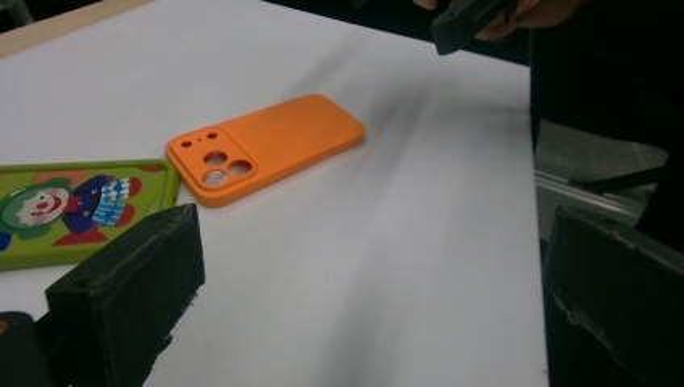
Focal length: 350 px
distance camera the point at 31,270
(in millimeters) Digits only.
194
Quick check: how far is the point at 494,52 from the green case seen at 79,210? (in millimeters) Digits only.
507
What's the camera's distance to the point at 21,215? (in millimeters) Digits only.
204
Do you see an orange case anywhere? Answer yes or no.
yes
